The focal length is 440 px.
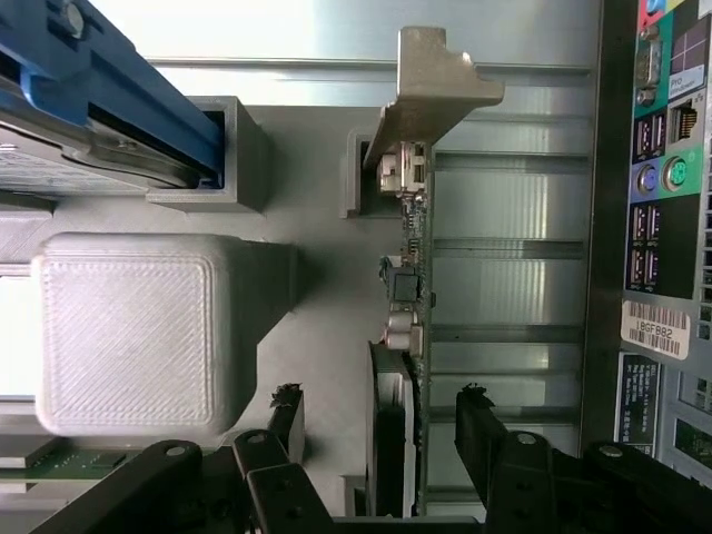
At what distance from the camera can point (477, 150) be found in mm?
200

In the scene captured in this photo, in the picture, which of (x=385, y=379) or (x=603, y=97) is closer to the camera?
(x=385, y=379)

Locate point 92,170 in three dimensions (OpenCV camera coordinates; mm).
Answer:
(-72, -28, 119)

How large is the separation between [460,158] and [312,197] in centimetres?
7.0

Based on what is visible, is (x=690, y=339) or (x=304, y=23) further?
(x=304, y=23)

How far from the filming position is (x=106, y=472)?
0.18 m

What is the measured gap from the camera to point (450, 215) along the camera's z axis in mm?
202

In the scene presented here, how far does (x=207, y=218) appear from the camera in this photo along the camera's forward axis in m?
0.20

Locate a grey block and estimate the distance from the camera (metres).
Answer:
(134, 333), 0.057 metres

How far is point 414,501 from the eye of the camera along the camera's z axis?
0.12 m

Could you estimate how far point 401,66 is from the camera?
0.242ft

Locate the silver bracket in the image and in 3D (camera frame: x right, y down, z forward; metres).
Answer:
(427,95), at (0.013, -0.031, 0.075)

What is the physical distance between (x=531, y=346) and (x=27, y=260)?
0.23m

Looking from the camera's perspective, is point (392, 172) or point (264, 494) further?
point (392, 172)

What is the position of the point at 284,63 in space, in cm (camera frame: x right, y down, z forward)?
(-3.2, -9.4, 19.7)

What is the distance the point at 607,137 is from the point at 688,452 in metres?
0.13

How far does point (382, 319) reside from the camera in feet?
0.66

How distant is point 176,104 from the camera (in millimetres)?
119

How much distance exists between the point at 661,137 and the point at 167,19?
21.4 cm
